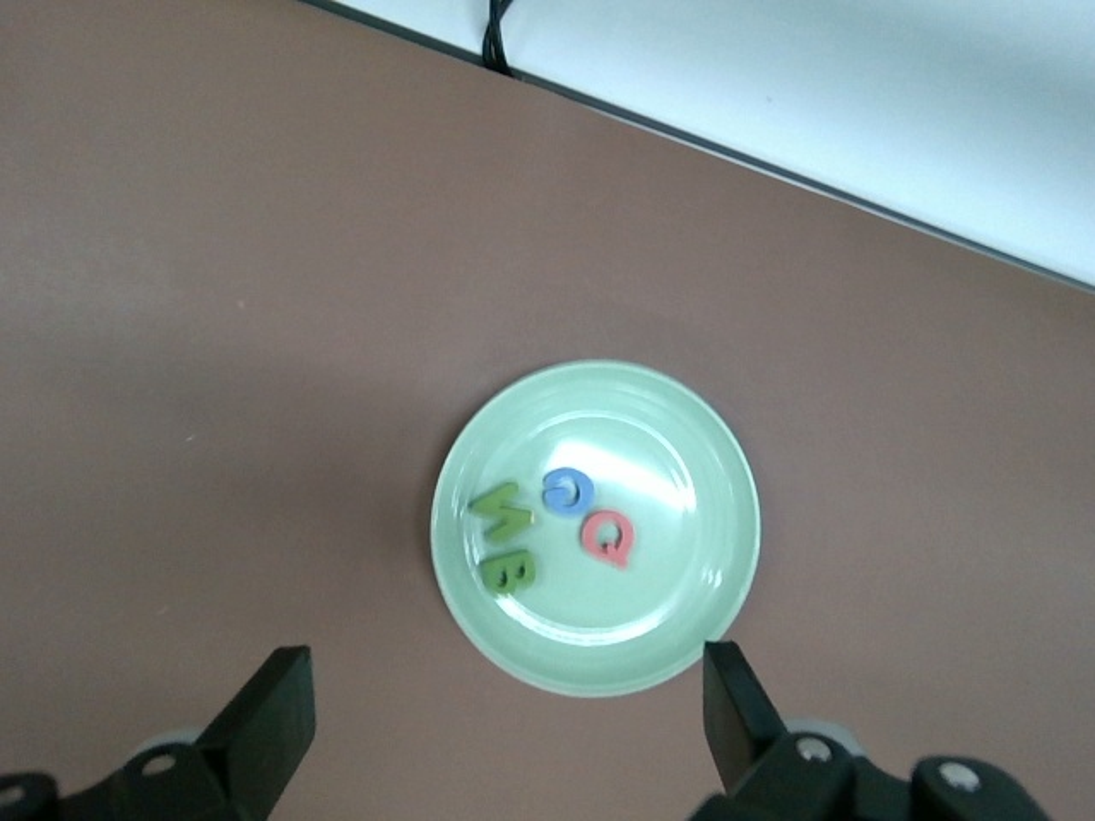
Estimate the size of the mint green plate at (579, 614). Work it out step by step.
Actual span ≈ 19.8 cm
Edges: (595, 361), (595, 695)
Span in pixels = 695 - 361 = 334 px
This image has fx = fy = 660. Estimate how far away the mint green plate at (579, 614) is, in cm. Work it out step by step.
Distance from the camera = focal length · actual span / span in pixels = 660 · 19.8 / 334 = 39.1 cm
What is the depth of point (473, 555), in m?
0.401
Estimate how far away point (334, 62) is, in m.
0.409
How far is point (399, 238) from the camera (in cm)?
41.0
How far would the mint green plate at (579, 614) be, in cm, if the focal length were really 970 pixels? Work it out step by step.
Distance from the camera = focal length · actual span / span in pixels = 970 · 19.8 / 334 = 57.5 cm
